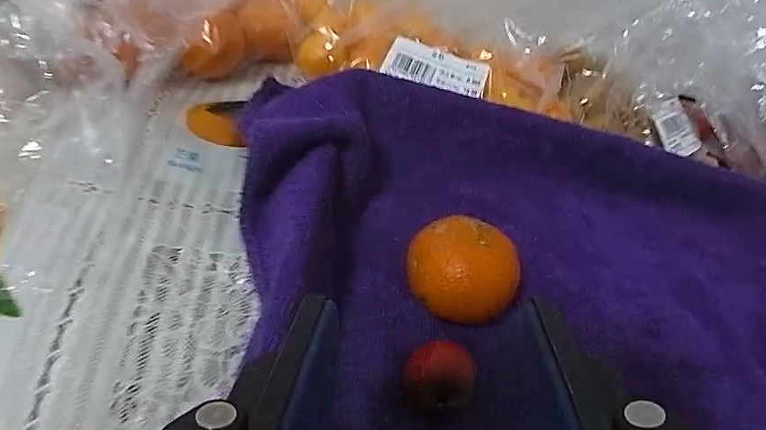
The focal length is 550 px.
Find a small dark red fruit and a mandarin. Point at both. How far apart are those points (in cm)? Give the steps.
Small dark red fruit: at (439, 376), depth ≈ 16.0 cm
Mandarin: at (462, 269), depth ≈ 18.7 cm
Gap across the image ≈ 3.0 cm
Depth gap = 18.7 - 16.0 = 2.7 cm
Total distance = √(gap across the image² + depth gap²) = √(3.0² + 2.7²) = 4.0 cm
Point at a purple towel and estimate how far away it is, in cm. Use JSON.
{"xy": [617, 214], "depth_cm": 28.4}
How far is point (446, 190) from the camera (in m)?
0.259
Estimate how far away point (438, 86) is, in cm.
29.4
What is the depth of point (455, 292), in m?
0.186
